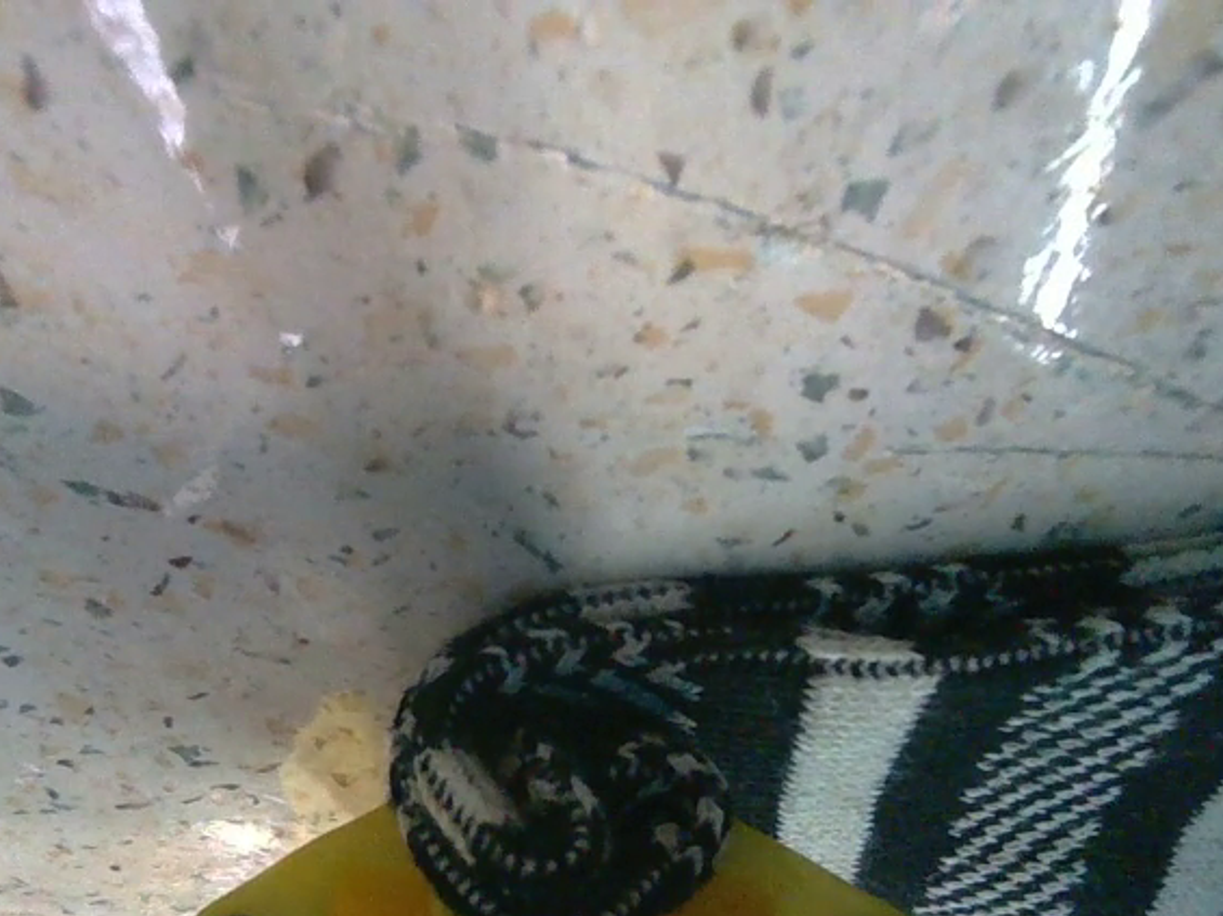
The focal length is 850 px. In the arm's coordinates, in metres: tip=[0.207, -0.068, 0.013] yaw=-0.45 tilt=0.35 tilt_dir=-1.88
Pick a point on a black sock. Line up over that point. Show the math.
Black sock: pixel (972, 759)
Going straight down, the gripper lands at: (546, 753)
Offset right in the picture: about 0.042 m
Offset up in the picture: about 0.012 m
Picture right, in the arm's axes = (cos(yaw), sin(yaw)) = (cos(-0.45), sin(-0.45)) = (0.900, -0.435)
Picture up, in the arm's axes = (-sin(yaw), cos(yaw)) = (0.435, 0.900)
Move = offset right * picture right + offset up * picture up = 0.042 * (0.900, -0.435) + 0.012 * (0.435, 0.900) = (0.043, -0.007) m
Target = tip + move = (0.207, -0.068) + (0.043, -0.007) = (0.250, -0.075) m
Length of the move = sqrt(0.043^2 + (-0.007)^2) = 0.044 m
Lined up before moving (within 0.02 m)? 0.044 >= 0.02, so no
